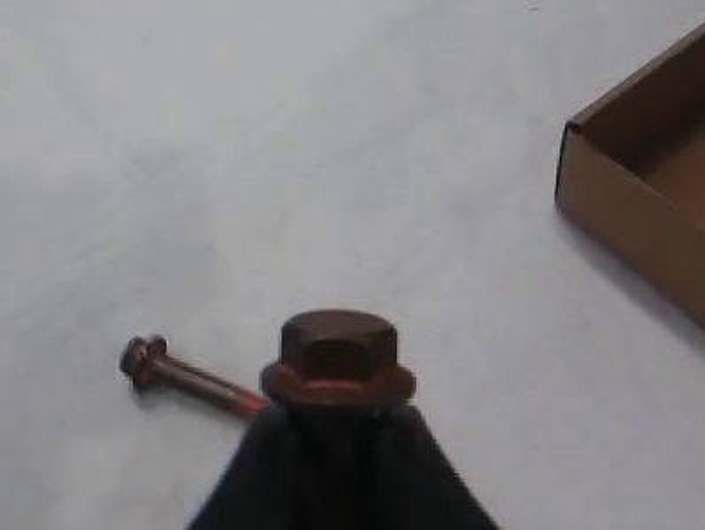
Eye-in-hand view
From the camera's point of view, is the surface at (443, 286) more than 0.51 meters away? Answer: No
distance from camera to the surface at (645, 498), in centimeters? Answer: About 28.4 centimeters
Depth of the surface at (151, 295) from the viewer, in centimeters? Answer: About 34.1 centimeters
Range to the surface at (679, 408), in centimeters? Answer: About 29.8 centimeters
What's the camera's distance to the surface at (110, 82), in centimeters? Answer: About 40.0 centimeters
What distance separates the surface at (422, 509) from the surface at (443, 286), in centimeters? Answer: About 24.5 centimeters
